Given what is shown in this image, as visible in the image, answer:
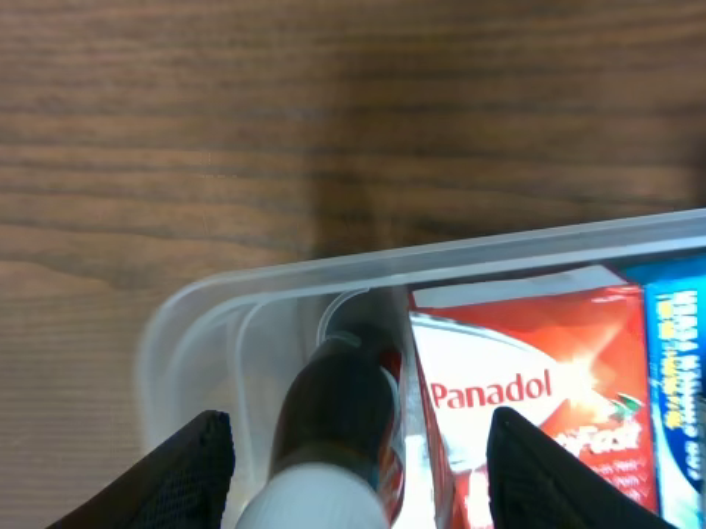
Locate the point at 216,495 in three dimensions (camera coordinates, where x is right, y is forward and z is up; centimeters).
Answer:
(-2.5, 8.7, -4.3)

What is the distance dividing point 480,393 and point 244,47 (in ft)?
0.493

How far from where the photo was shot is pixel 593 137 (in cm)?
17.5

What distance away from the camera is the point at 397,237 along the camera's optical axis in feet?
0.600

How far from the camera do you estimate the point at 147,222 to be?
190 mm

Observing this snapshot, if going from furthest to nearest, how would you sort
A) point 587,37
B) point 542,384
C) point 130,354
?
point 130,354
point 587,37
point 542,384

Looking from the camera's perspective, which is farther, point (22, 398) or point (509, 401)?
point (22, 398)

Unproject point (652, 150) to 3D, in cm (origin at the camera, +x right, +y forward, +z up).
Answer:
(10.9, 17.3, 4.1)

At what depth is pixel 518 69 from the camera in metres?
0.175

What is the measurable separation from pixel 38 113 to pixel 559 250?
21.1 cm

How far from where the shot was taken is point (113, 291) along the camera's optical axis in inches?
7.60

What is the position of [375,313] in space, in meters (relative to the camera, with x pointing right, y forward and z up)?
(0.009, 0.186, -0.019)

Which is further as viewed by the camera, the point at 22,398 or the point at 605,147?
the point at 22,398

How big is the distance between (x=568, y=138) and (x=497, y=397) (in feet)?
0.321

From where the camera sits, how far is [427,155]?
7.07 inches

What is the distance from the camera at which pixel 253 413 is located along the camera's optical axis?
193 millimetres

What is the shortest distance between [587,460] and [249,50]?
0.604 feet

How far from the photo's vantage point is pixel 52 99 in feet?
0.617

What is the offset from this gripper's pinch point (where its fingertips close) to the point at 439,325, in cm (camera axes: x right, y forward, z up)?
(2.8, 5.2, 1.5)

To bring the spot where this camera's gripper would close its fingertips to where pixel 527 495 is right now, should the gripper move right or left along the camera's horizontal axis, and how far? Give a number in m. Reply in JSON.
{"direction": "right", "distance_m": 0.029}

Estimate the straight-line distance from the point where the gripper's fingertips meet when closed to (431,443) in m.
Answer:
0.069

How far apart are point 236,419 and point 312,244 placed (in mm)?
78

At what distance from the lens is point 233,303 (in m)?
0.190

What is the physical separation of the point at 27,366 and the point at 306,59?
6.74 inches

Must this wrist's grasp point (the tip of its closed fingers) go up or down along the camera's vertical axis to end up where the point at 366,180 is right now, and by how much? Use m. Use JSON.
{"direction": "up", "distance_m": 0.066}

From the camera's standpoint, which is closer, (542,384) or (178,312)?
(542,384)

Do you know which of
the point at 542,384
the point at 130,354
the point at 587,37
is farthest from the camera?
the point at 130,354
